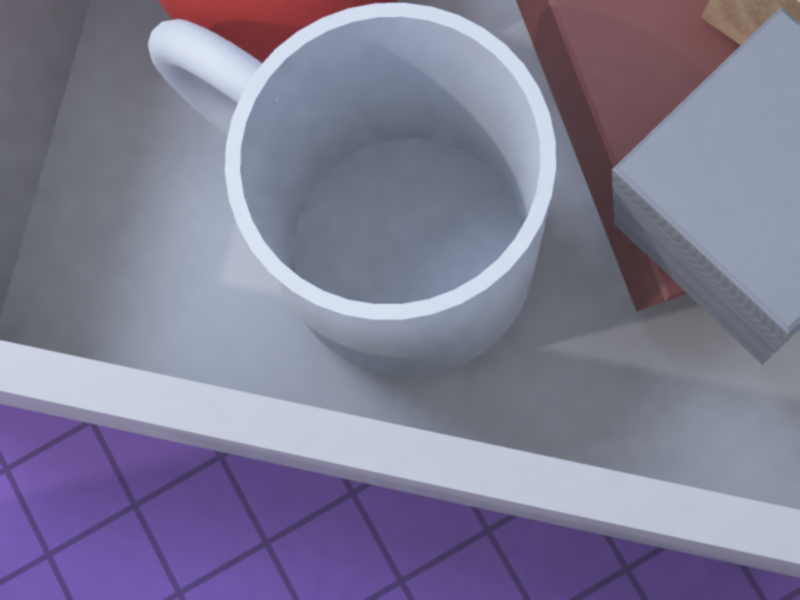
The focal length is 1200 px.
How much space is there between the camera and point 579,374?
0.303 meters

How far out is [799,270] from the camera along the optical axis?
220 millimetres

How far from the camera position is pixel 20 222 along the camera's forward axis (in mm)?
315

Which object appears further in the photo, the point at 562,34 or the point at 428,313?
the point at 562,34

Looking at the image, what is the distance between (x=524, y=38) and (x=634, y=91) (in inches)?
2.33

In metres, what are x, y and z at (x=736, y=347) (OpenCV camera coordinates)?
(0.085, 0.012, 0.302)

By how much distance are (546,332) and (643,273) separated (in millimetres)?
38

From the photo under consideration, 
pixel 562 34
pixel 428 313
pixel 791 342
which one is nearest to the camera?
pixel 428 313

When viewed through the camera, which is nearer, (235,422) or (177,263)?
(235,422)

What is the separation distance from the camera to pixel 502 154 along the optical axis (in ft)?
0.948

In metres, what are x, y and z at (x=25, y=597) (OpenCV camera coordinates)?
(-0.094, 0.075, 0.302)

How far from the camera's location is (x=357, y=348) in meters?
0.272

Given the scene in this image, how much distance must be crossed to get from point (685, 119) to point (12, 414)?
18.8 cm

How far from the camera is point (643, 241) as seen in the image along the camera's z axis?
0.856ft

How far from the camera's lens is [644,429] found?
0.299 m

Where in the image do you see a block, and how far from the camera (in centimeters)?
(728,190), 22.5 centimeters

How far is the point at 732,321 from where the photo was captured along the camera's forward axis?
0.251m

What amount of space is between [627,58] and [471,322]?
7.2cm
